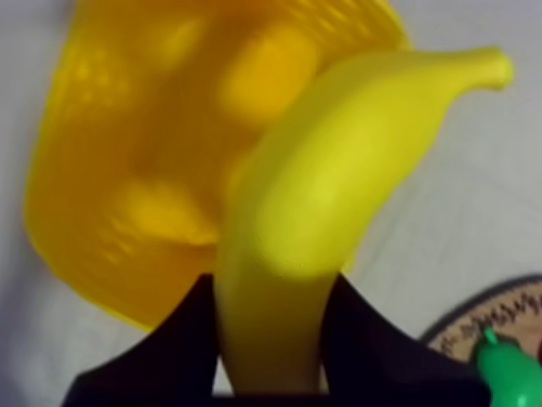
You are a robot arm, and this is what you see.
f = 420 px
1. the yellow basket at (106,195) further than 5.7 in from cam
Yes.
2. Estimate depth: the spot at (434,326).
13.5 in.
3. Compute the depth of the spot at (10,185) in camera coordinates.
12.7 in.
